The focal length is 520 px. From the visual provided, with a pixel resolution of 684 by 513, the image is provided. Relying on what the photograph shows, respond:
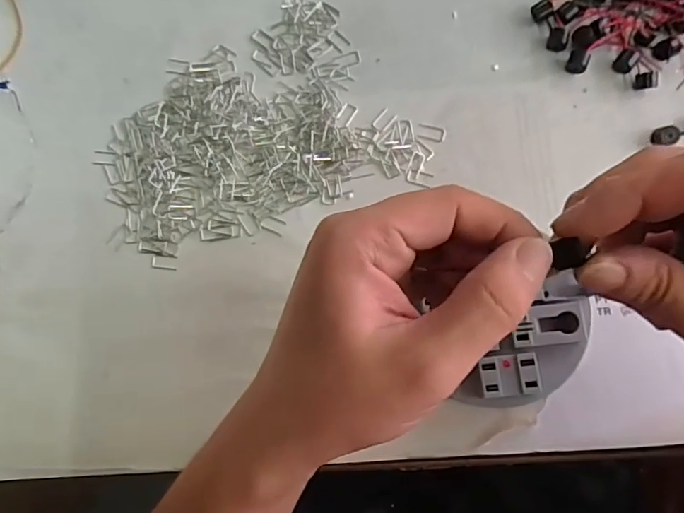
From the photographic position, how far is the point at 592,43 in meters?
0.32

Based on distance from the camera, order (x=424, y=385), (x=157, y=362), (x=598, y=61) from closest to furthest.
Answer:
(x=424, y=385) → (x=157, y=362) → (x=598, y=61)

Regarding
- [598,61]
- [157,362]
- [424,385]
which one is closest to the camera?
[424,385]

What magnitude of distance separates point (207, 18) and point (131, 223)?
0.15m

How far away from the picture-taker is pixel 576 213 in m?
0.18

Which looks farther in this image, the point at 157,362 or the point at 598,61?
the point at 598,61

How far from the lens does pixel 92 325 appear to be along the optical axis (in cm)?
29.2

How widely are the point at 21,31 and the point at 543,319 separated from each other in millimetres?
377

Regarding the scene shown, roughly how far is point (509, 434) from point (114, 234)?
0.25 meters

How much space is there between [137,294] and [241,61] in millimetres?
161

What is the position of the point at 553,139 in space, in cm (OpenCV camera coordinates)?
(12.7, -7.0, 32.0)

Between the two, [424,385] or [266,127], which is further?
[266,127]

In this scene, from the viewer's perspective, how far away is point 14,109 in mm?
325

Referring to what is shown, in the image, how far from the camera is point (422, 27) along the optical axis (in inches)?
13.26

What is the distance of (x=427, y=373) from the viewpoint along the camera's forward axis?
0.550 ft

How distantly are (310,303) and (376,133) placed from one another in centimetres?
17.0

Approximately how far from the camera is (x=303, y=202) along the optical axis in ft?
1.02

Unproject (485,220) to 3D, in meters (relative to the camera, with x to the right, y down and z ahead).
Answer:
(0.051, -0.013, 0.189)

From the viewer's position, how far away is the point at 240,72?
0.33 m

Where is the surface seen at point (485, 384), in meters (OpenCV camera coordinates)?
(0.074, 0.067, 0.268)

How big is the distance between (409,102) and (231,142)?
0.370 feet

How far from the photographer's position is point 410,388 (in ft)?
0.55

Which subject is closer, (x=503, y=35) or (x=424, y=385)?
(x=424, y=385)
